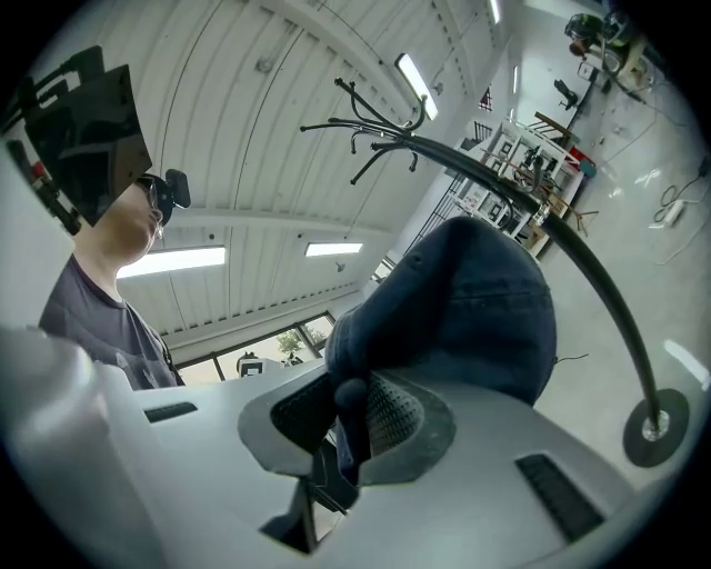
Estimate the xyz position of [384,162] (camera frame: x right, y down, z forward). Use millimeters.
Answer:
(492, -1829, 2295)

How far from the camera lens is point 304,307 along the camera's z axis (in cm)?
342.1

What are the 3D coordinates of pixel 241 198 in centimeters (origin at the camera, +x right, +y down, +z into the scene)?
(-111.6, -81.1, 139.8)

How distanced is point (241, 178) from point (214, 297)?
1.598 meters

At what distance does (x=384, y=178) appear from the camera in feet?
8.359

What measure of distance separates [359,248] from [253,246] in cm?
170.2

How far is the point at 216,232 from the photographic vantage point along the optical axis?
142.8cm

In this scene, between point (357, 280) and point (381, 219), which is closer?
point (381, 219)

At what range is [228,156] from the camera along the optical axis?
1.045m

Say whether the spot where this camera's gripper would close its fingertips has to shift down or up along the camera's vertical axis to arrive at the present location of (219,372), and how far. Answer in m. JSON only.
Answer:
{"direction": "down", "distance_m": 1.392}

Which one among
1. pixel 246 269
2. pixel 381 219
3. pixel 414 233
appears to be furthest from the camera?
pixel 414 233

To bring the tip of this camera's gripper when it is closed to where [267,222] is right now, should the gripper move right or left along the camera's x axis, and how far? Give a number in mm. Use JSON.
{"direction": "left", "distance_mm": 911}

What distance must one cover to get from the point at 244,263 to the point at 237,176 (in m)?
1.105

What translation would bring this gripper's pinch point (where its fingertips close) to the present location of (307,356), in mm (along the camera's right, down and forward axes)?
(-890, 1433, 2915)

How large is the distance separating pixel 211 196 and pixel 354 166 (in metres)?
1.758

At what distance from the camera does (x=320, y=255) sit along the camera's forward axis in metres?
2.319

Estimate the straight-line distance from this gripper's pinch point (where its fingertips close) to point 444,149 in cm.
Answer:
47.1

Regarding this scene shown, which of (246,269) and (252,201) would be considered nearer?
(252,201)

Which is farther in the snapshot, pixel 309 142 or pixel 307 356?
pixel 307 356

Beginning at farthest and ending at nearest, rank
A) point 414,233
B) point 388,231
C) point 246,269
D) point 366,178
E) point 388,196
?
1. point 414,233
2. point 388,231
3. point 388,196
4. point 366,178
5. point 246,269

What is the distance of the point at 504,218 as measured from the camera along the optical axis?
86.36 inches

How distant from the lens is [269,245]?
2.044 meters

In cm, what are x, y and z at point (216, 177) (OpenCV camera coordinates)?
(-121.2, -90.3, 109.3)

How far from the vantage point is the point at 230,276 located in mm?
1909

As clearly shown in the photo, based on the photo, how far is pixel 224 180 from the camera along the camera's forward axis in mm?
1172

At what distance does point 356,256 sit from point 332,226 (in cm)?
147.3

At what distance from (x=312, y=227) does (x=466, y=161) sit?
6.747 ft
